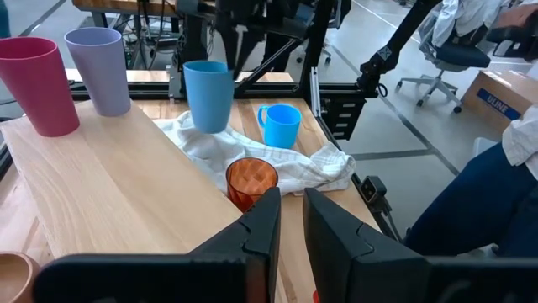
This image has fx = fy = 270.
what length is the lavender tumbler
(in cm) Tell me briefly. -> The estimated length of the lavender tumbler is 14.2 cm.
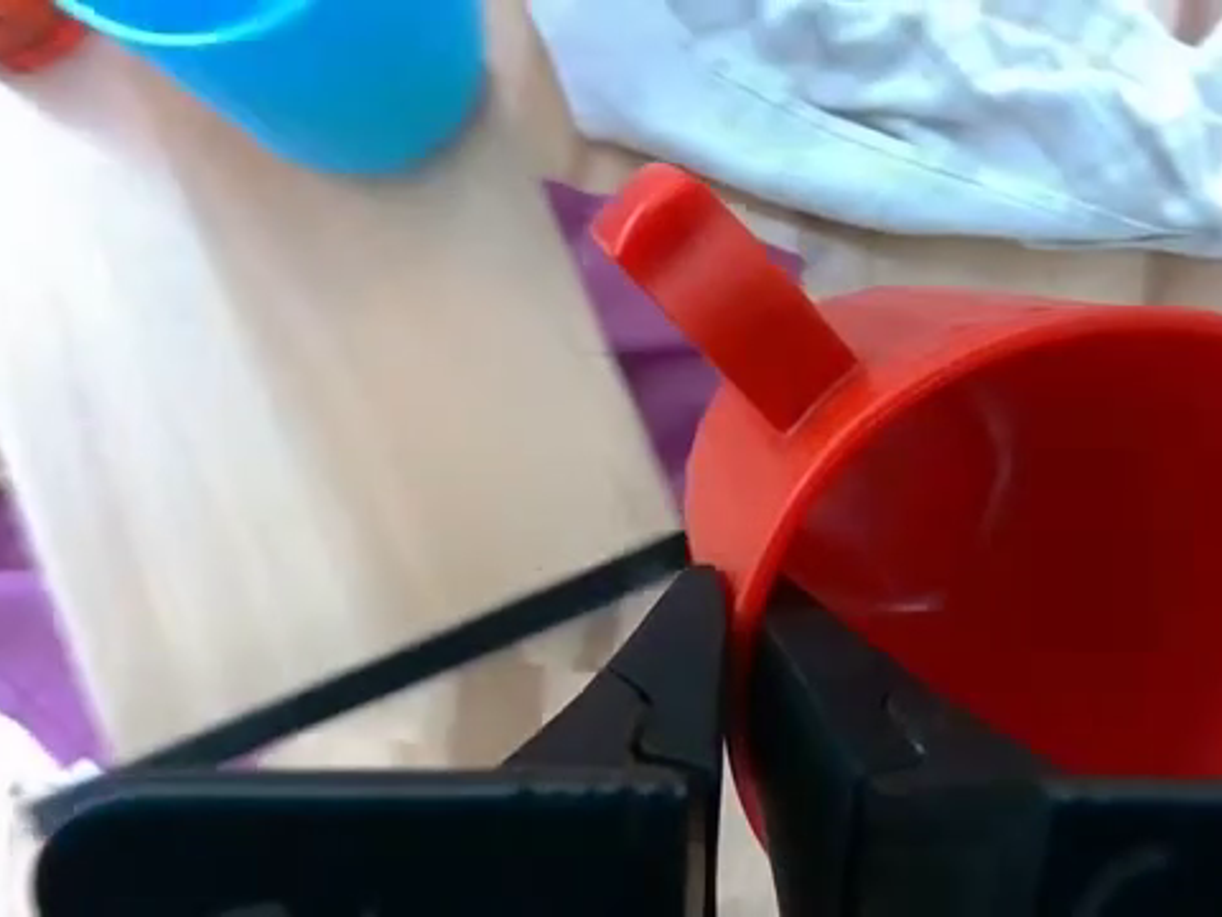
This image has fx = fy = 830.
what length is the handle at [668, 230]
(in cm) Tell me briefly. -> The estimated length of the handle at [668, 230] is 3.2 cm.
